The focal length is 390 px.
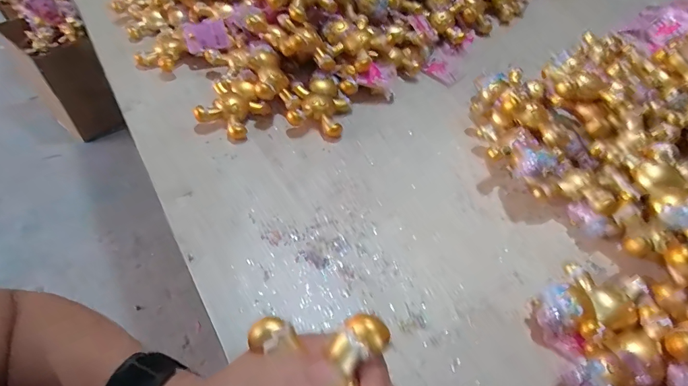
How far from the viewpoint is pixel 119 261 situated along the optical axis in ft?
4.135

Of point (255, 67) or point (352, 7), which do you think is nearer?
point (255, 67)

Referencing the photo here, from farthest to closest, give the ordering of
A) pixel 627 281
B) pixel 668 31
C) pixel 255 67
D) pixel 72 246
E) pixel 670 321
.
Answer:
pixel 72 246 > pixel 668 31 > pixel 255 67 > pixel 627 281 > pixel 670 321

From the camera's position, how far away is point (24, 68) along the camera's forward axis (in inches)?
54.09

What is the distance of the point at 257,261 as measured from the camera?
0.399 meters

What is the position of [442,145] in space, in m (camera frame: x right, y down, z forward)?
(0.131, -0.064, 0.545)

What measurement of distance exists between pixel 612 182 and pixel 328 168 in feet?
1.044

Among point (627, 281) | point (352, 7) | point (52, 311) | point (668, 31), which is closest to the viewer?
point (52, 311)

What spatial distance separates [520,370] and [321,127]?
1.162ft

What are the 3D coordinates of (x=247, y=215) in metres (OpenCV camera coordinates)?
(-0.111, 0.025, 0.436)

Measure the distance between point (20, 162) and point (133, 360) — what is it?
1.674 metres

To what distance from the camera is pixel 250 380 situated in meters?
0.189

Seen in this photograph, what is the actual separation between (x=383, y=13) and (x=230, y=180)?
0.355m

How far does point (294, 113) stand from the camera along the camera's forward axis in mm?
516

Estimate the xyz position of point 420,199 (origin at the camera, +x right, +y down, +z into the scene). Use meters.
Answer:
(0.090, 0.008, 0.474)

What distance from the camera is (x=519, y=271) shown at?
1.383ft

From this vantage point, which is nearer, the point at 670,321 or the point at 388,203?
the point at 670,321

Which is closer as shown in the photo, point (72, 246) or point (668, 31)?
point (668, 31)

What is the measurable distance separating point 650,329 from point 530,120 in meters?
0.256

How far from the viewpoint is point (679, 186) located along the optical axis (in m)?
0.446

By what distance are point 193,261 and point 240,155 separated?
0.157 m

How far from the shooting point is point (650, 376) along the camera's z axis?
33.1cm

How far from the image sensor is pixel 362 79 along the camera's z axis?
1.873 feet
